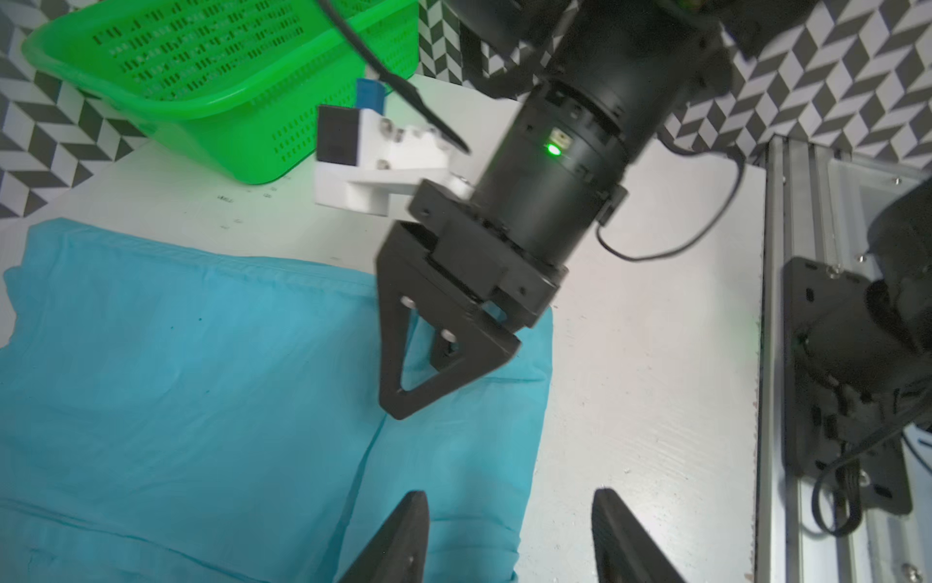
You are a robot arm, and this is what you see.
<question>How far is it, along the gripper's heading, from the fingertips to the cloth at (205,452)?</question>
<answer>About 3.4 inches.</answer>
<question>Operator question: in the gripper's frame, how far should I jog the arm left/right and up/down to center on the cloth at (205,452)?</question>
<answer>7.1 inches left and 3.4 inches down.</answer>
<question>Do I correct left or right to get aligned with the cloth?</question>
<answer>Left.</answer>
